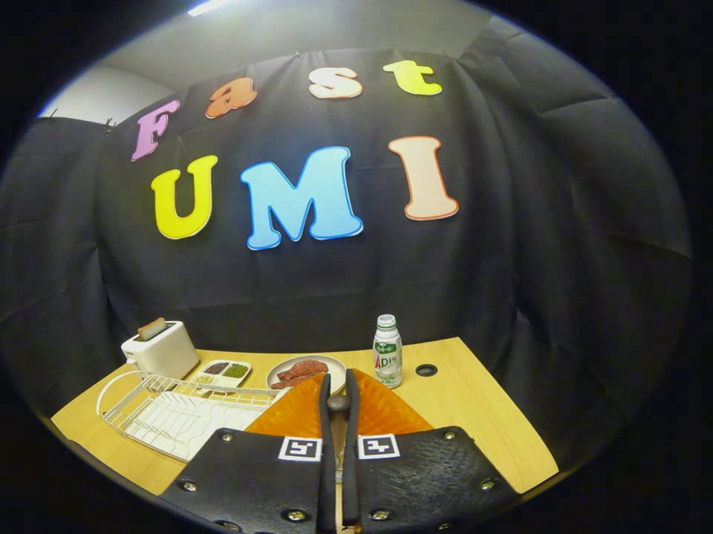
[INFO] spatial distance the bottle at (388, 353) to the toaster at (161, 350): 58 centimetres
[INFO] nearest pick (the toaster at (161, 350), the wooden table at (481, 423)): the wooden table
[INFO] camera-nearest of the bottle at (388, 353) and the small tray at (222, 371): the bottle
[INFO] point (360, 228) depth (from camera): 67 centimetres
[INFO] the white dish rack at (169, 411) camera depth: 33 centimetres
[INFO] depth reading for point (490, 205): 66 centimetres
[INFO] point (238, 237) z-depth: 67 centimetres
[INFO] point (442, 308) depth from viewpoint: 71 centimetres
